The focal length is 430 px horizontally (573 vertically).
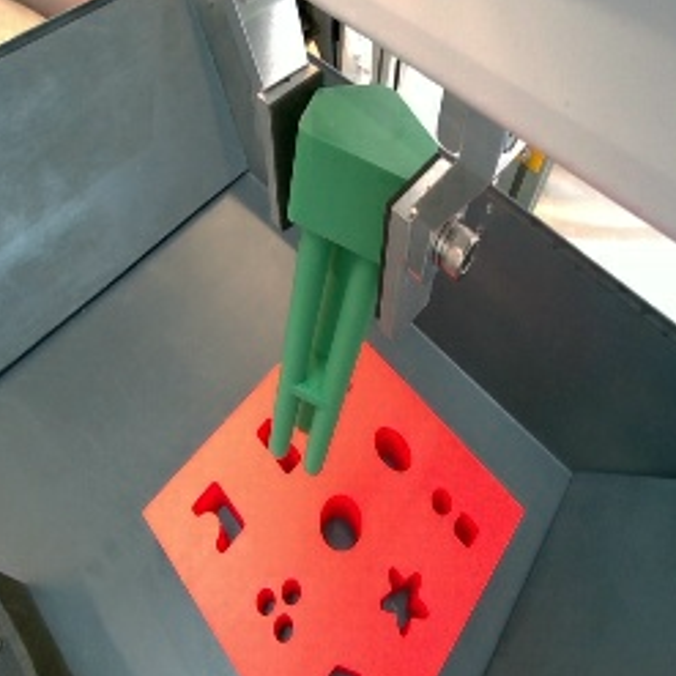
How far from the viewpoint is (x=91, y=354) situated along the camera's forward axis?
46.2 centimetres

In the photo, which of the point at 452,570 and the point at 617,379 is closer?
the point at 452,570

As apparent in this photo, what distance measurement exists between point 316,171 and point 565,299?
33.1 centimetres

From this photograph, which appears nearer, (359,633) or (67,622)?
(359,633)

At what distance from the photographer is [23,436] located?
419 mm

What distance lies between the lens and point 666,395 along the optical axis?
1.176ft

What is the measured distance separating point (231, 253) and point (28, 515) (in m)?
0.29

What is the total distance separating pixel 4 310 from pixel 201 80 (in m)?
0.31

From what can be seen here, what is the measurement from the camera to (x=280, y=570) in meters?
0.34

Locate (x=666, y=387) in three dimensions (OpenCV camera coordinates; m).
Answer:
(0.270, 0.030, 0.356)

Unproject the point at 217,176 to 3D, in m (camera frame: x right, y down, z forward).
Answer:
(-0.162, -0.163, 0.568)

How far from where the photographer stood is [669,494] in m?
0.37

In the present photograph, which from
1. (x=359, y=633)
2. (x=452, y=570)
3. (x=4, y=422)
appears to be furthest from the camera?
(x=4, y=422)

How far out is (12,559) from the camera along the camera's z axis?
371mm

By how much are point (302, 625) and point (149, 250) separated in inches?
15.05

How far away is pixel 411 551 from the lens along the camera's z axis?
35.0 cm

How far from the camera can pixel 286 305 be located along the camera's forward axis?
0.51 metres

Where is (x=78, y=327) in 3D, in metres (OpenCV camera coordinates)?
(-0.297, -0.009, 0.475)

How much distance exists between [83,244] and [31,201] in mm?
59

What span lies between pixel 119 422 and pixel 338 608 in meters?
0.26

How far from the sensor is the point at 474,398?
468 millimetres

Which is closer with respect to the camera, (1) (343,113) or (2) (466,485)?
(1) (343,113)

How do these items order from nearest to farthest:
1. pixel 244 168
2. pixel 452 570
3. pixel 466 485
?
pixel 452 570 → pixel 466 485 → pixel 244 168
